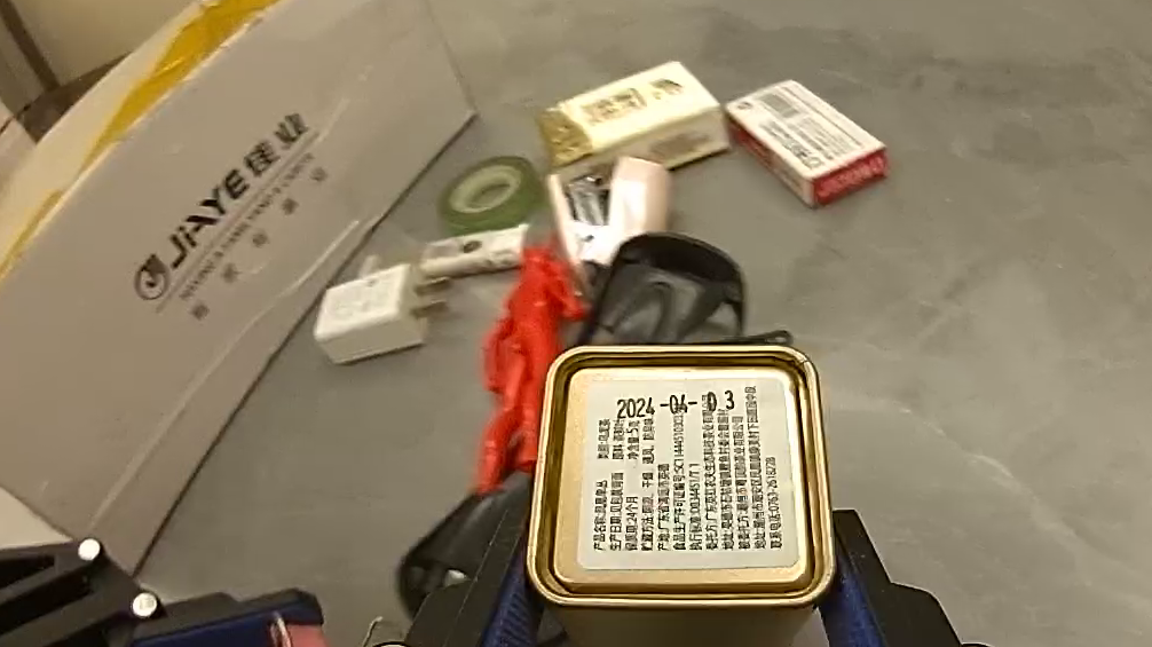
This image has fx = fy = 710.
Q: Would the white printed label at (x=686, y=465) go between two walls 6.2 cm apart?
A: yep
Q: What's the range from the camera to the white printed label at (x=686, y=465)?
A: It's roughly 11.1 cm from the lens.
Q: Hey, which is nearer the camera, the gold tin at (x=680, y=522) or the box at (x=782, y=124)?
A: The gold tin is closer.
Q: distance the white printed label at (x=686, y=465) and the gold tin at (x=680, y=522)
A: Best guess: 1.0 cm.
